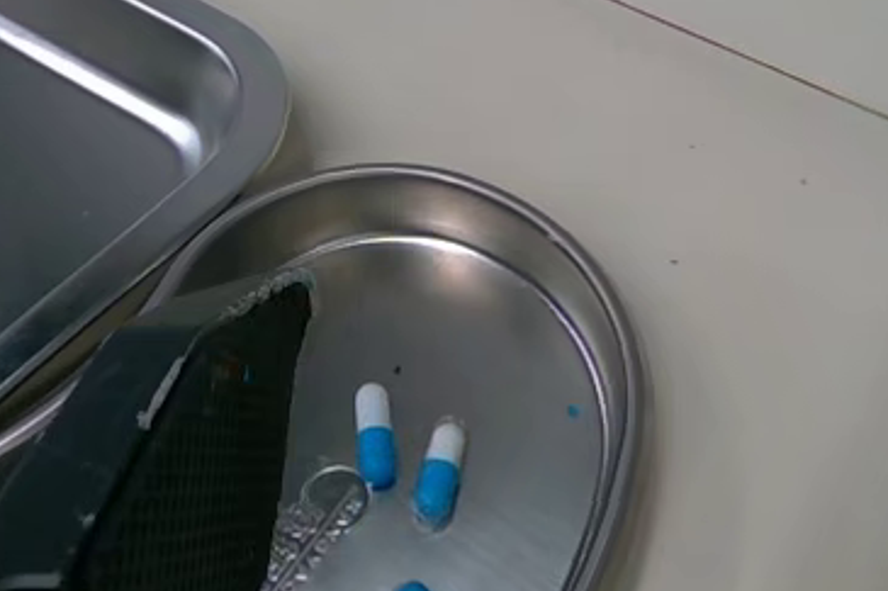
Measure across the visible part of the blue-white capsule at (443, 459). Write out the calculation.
Physical span: about 2.2 cm
Edge pixels: (428, 523), (454, 419)
Span in pixels = sqrt((454 - 428)^2 + (523 - 419)^2) = 107 px
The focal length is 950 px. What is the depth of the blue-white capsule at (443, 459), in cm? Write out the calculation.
Distance from the camera = focal length * physical span / span in pixels = 950 * 2.2 / 107 = 19.5 cm
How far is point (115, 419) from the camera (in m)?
0.07
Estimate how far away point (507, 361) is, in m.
0.21
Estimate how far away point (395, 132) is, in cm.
25.9
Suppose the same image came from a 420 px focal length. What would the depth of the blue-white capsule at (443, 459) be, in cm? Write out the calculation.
Distance from the camera = focal length * physical span / span in pixels = 420 * 2.2 / 107 = 8.6 cm
